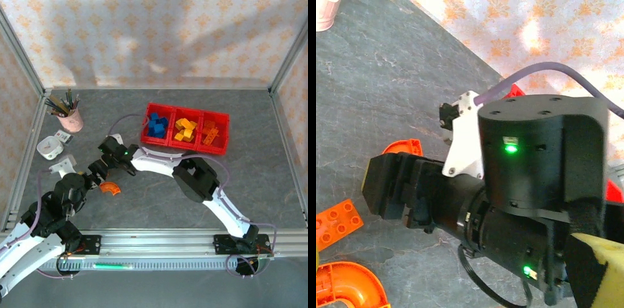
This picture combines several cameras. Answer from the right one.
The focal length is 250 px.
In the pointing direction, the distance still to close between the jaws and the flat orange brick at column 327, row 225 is 12 centimeters.
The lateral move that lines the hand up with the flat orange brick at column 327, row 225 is 11 centimeters to the left.
